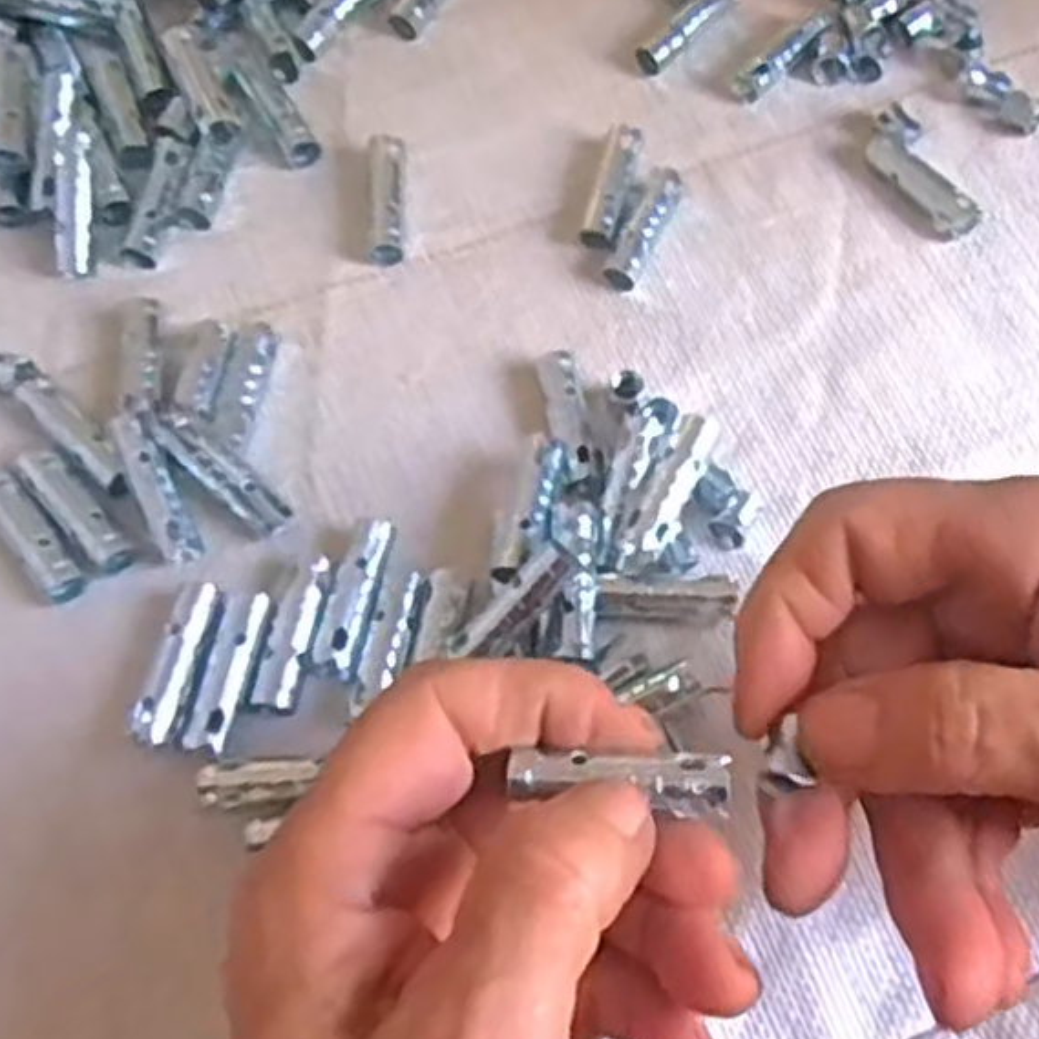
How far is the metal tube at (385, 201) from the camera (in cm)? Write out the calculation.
Edges: (387, 135), (386, 266)
True size ≈ 3.7 cm
Apparent size = √((387 − 386)² + (266 − 135)²) = 131 px
Focal length ≈ 1200 px
Depth = focal length × true size / apparent size = 1200 × 3.7 / 131 = 33.9 cm
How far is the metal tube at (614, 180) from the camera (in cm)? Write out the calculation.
Edges: (632, 126), (597, 249)
True size ≈ 3.7 cm
Apparent size = √((632 − 597)² + (249 − 126)²) = 128 px
Depth = focal length × true size / apparent size = 1200 × 3.7 / 128 = 34.7 cm
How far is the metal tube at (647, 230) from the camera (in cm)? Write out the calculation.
Edges: (674, 170), (611, 288)
True size ≈ 3.8 cm
Apparent size = √((674 − 611)² + (288 − 170)²) = 134 px
Depth = focal length × true size / apparent size = 1200 × 3.8 / 134 = 34.0 cm
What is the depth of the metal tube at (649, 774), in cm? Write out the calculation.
Edges: (505, 779), (732, 787)
True size ≈ 3.9 cm
Apparent size = √((732 − 505)² + (787 − 779)²) = 227 px
Depth = focal length × true size / apparent size = 1200 × 3.9 / 227 = 20.6 cm
